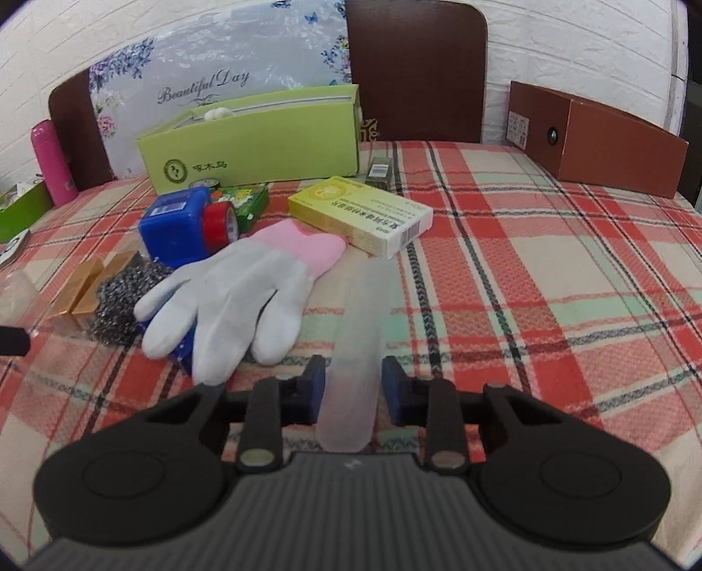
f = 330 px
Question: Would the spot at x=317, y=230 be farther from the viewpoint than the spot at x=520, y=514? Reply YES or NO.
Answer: YES

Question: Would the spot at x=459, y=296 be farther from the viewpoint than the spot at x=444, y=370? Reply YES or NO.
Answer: YES

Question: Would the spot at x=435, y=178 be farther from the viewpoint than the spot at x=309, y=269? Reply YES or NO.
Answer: YES

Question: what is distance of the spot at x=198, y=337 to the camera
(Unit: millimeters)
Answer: 148

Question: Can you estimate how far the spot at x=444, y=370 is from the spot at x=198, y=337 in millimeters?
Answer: 131

